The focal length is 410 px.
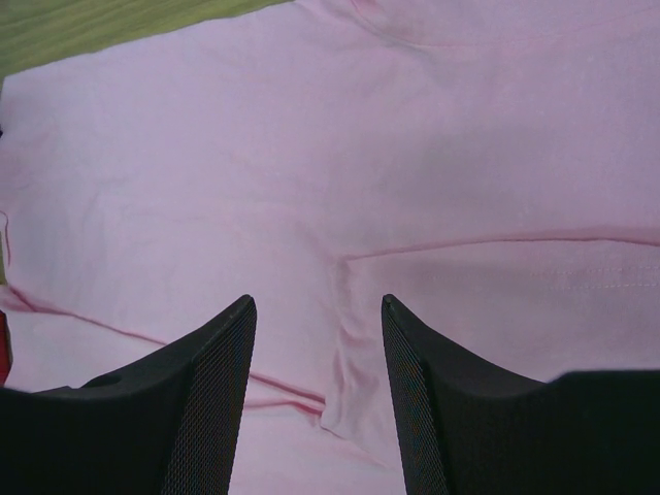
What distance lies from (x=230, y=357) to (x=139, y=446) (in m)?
0.050

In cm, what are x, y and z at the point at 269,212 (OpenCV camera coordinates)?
(-3.9, -2.3, 25.3)

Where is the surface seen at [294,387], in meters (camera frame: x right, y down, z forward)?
(-0.026, 0.091, 0.268)

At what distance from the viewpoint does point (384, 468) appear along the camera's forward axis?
247mm

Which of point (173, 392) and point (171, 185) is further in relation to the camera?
point (171, 185)

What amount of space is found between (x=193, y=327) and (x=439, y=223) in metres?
0.202

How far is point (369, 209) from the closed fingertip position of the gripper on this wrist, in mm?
87

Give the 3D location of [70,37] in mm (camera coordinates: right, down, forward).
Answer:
(-207, -168, 316)

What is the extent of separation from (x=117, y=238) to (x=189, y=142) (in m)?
0.116

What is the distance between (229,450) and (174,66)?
9.84 inches

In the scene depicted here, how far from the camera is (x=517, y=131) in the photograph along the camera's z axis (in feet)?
0.592

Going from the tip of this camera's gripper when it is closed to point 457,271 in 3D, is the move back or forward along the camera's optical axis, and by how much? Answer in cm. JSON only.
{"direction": "forward", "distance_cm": 5.5}

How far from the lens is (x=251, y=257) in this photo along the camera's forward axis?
0.266 m

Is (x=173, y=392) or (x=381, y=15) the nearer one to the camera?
(x=173, y=392)

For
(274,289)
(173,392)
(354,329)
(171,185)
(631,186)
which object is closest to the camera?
(173,392)

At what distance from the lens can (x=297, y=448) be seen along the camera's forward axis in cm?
27.7

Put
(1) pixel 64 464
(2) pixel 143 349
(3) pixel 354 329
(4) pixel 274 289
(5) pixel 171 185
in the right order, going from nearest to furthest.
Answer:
(1) pixel 64 464 < (3) pixel 354 329 < (4) pixel 274 289 < (5) pixel 171 185 < (2) pixel 143 349

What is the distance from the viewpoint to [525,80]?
176 mm

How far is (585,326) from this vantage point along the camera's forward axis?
18.1cm

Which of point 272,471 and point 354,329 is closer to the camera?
point 354,329

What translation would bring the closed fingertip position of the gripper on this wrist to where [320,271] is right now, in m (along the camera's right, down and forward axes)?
(-0.002, -0.006, 0.094)

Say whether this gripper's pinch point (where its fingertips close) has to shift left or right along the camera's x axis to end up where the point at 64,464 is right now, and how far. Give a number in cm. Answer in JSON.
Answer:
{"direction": "left", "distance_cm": 2.8}

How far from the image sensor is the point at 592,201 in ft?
0.563

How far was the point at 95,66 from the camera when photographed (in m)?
0.308

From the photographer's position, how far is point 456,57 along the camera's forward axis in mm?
187

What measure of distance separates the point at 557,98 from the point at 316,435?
0.237 m
